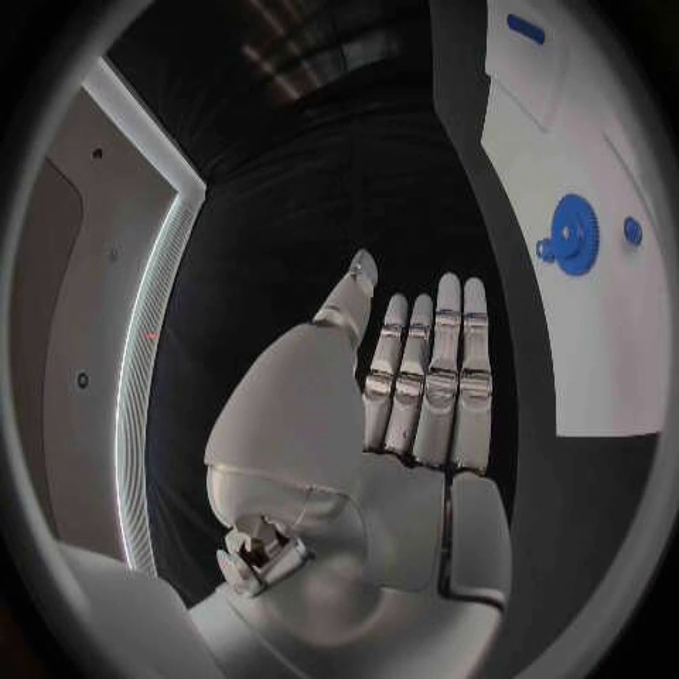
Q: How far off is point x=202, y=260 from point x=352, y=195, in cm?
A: 97.8
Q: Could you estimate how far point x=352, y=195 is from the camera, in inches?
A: 30.4
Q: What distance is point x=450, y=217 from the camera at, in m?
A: 0.625
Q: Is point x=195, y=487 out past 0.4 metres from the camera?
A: Yes.
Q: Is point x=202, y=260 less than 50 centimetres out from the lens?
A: No.
